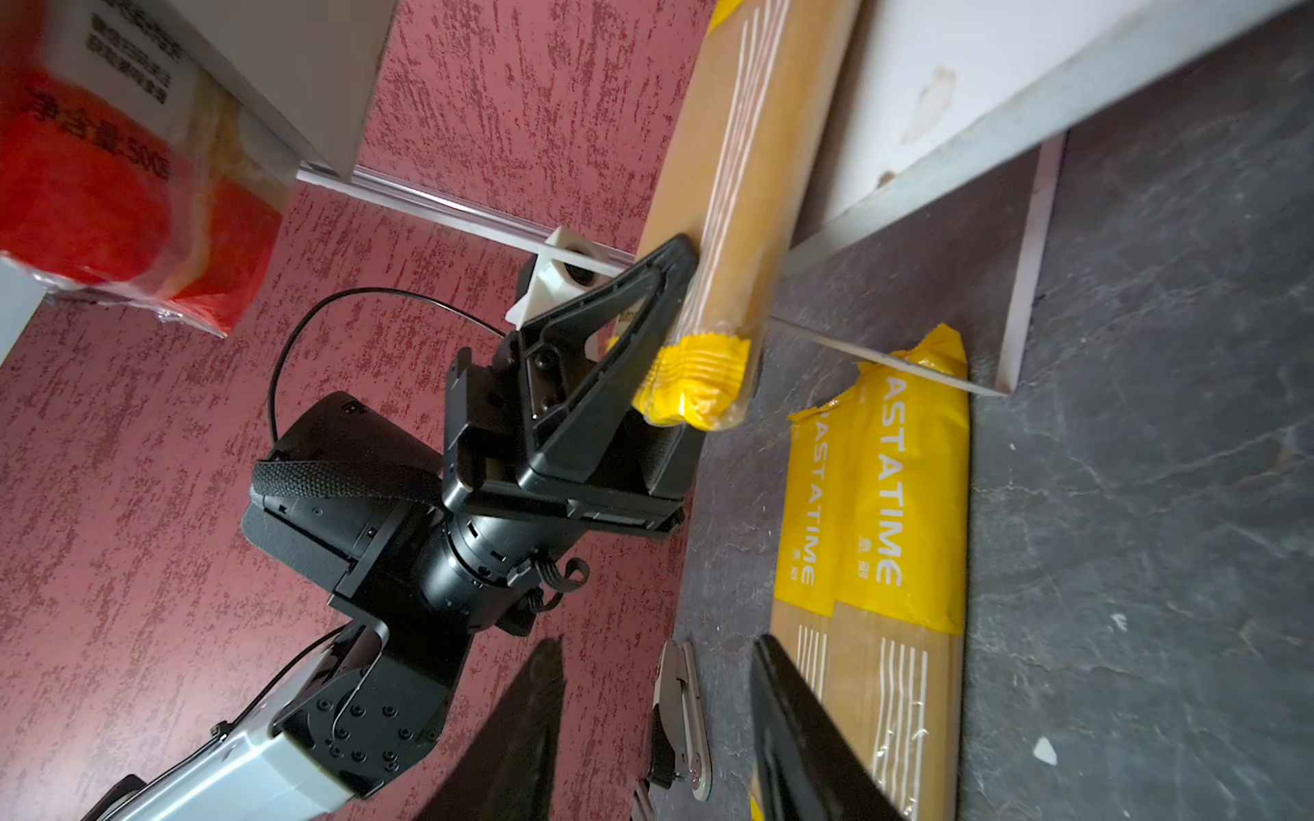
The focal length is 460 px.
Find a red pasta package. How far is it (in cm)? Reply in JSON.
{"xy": [148, 178], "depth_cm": 11.6}
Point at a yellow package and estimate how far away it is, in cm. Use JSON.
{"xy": [869, 608], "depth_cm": 26.1}
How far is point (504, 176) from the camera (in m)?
0.696
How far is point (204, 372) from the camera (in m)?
0.648
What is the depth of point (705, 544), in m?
0.605
